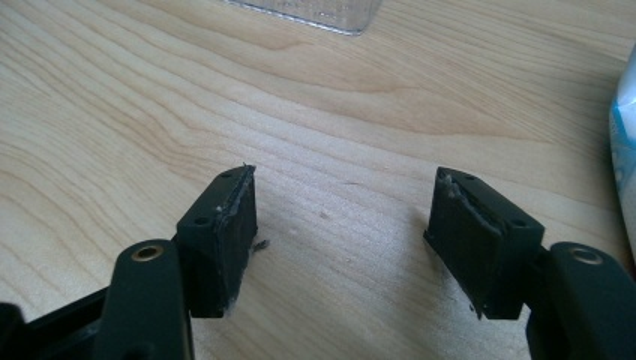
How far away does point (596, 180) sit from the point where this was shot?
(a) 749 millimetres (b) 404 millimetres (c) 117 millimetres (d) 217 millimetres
(c)
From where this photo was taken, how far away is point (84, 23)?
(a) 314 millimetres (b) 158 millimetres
(b)
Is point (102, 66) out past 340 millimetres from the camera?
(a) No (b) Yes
(a)
